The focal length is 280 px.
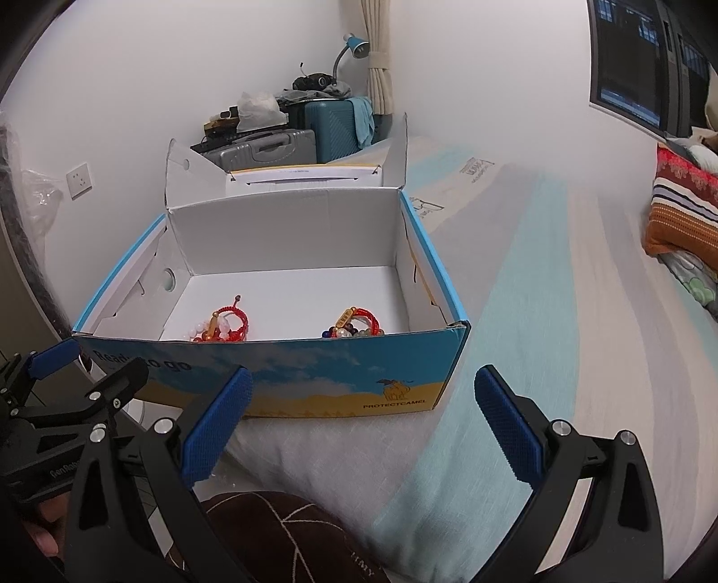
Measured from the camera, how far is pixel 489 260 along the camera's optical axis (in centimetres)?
43.6

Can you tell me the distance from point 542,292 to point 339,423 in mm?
350

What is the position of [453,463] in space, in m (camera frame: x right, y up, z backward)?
(0.074, -0.145, -0.194)

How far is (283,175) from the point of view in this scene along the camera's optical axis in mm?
526

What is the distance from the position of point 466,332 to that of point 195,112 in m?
1.12

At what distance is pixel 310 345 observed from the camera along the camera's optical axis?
153mm

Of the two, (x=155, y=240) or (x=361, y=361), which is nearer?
(x=361, y=361)

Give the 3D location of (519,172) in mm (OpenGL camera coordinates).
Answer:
(626, 491, -927)

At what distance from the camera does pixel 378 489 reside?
180 millimetres

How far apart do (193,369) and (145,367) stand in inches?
1.88

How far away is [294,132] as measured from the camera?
34.45 inches

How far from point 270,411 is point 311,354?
4.05 inches

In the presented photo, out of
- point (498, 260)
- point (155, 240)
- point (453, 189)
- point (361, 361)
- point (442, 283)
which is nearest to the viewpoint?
point (361, 361)

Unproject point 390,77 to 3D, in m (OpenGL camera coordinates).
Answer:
(0.120, 1.069, -1.067)

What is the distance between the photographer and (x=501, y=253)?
1.509ft

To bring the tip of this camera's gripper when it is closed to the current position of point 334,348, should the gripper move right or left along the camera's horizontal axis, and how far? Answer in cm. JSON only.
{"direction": "left", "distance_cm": 1.9}

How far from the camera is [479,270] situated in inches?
16.06

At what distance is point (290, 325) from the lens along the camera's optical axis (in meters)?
0.31

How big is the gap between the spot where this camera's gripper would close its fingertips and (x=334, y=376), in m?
0.06

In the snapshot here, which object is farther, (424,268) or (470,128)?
(470,128)

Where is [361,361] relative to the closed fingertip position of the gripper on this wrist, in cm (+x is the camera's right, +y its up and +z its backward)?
(-0.4, -0.6, -3.9)

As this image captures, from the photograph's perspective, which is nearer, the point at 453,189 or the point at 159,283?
the point at 159,283

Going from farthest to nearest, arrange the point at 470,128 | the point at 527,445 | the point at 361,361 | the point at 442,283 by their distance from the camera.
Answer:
the point at 470,128, the point at 442,283, the point at 361,361, the point at 527,445

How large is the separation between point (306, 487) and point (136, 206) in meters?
1.01

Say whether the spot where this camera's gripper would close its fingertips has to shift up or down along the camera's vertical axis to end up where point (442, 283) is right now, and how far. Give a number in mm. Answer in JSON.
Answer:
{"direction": "up", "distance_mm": 43}

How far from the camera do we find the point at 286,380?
179 mm

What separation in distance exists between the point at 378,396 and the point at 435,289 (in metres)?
0.09
